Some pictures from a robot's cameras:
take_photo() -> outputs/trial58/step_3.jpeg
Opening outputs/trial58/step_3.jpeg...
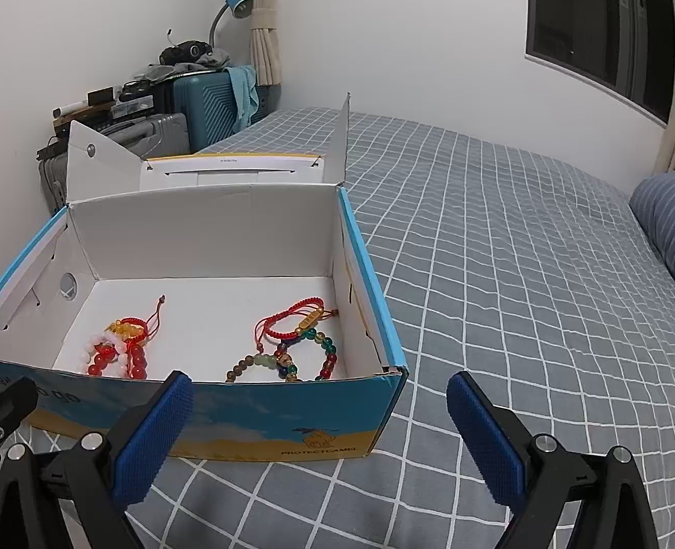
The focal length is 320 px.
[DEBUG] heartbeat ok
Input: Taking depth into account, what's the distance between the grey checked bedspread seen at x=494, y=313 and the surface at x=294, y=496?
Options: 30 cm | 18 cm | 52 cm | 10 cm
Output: 30 cm
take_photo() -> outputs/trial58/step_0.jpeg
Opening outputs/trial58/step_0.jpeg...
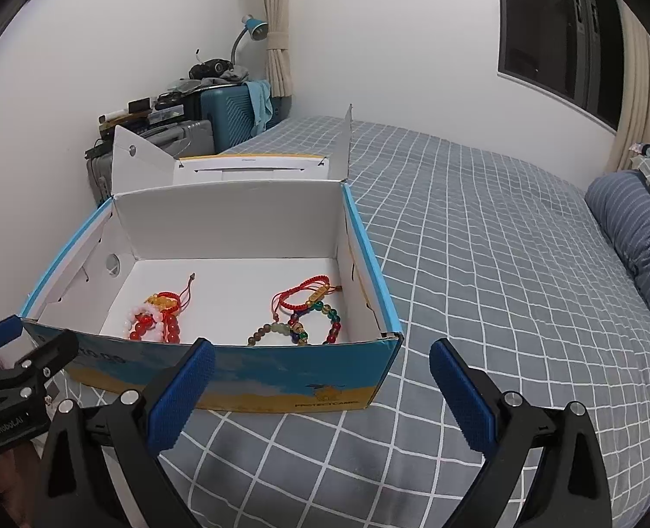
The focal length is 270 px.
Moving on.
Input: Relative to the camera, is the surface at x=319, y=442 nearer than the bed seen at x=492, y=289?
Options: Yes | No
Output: Yes
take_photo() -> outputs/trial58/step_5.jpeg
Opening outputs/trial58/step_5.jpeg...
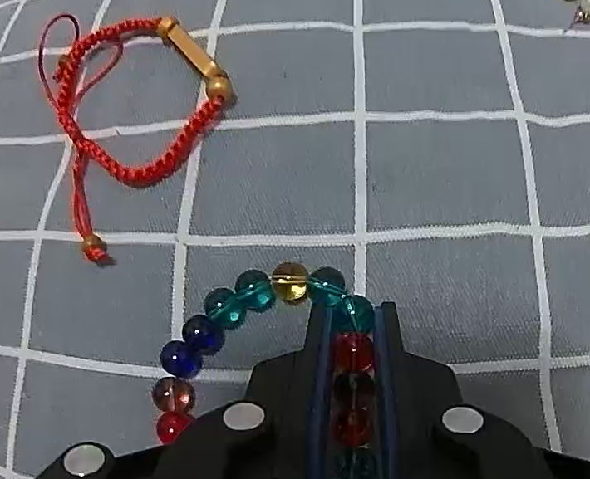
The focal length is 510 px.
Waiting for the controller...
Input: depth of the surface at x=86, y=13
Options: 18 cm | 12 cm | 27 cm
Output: 18 cm
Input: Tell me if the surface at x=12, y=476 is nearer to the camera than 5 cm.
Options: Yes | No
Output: No
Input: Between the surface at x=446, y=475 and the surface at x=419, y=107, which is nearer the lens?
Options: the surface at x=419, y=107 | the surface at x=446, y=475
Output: the surface at x=446, y=475
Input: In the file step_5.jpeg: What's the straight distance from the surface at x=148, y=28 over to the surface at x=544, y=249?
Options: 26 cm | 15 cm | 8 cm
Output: 15 cm
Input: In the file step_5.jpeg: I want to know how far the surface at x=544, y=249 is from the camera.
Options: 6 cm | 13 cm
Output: 13 cm
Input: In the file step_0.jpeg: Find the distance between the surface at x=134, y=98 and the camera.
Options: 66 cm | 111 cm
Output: 66 cm
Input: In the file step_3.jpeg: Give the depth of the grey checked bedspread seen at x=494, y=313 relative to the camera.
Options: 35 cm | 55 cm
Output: 35 cm
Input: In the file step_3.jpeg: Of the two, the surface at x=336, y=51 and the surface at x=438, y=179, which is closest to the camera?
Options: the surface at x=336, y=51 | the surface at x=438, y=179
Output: the surface at x=438, y=179
